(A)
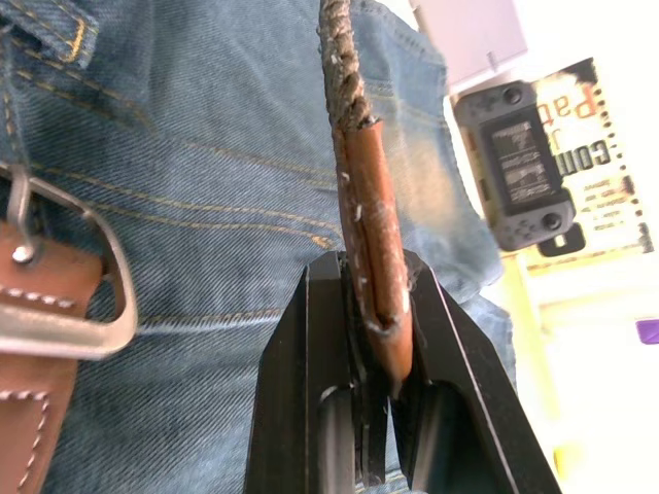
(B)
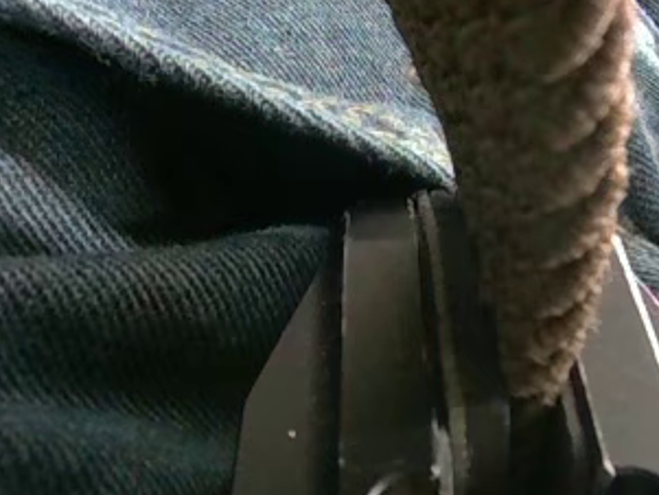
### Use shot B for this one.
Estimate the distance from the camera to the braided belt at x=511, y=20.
roughly 5.2 cm

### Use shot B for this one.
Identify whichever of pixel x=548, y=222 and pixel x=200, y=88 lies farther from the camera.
pixel x=200, y=88

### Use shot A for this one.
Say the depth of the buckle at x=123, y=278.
roughly 10.2 cm

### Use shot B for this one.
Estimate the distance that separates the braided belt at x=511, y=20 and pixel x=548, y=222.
roughly 1.3 cm

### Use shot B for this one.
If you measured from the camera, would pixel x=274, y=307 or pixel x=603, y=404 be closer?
pixel x=603, y=404

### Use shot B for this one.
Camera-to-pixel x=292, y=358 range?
roughly 6.9 cm

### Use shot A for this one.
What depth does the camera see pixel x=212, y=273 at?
roughly 13.0 cm

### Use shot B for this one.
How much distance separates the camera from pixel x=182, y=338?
roughly 7.8 cm

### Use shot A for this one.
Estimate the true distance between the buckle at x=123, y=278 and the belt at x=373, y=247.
roughly 7.3 cm

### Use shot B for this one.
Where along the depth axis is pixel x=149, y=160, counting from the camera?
roughly 8.7 cm

